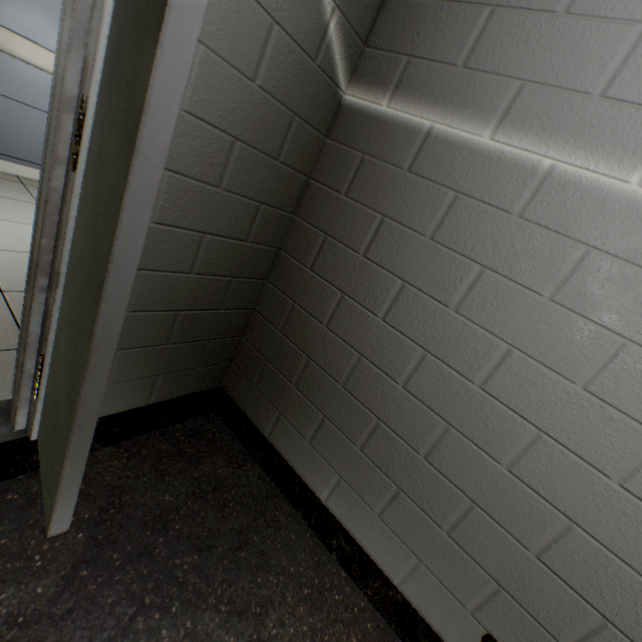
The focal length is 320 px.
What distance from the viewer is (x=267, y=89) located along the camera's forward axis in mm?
1035

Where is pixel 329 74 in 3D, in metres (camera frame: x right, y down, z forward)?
(0.03, -0.90, 1.17)

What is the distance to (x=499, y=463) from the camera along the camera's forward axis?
3.34ft

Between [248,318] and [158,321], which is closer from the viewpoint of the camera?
[158,321]

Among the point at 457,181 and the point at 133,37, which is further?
the point at 457,181

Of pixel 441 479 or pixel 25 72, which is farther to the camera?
pixel 25 72

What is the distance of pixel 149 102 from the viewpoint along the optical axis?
510mm

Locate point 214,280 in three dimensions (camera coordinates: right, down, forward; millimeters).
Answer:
(-440, -167, 1323)

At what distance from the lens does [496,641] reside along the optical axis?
1043mm

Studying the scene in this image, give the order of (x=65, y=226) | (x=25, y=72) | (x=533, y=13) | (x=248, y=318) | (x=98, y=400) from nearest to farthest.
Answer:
(x=98, y=400) → (x=65, y=226) → (x=533, y=13) → (x=248, y=318) → (x=25, y=72)

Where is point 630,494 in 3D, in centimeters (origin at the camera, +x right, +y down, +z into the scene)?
(82, 46, 85)

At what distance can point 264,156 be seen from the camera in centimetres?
117

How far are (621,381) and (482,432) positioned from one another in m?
0.39

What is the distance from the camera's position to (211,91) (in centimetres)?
92

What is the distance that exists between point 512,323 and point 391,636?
1.12 metres

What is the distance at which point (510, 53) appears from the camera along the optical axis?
0.95 meters

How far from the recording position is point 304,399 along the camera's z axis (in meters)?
1.46

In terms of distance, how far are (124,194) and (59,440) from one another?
70 centimetres

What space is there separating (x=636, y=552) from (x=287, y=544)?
1.04 m

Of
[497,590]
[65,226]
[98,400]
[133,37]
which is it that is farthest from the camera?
[497,590]

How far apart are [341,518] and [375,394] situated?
1.91ft

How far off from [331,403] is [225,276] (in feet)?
2.31

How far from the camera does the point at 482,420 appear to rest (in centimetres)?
104
